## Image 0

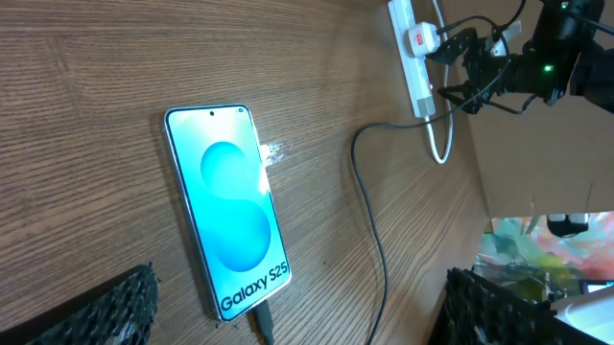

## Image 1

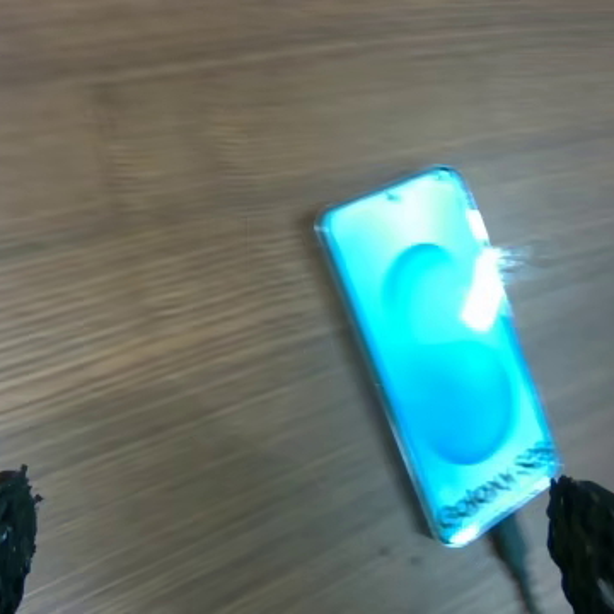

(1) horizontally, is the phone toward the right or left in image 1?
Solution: right
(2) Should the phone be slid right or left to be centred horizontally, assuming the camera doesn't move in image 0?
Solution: right
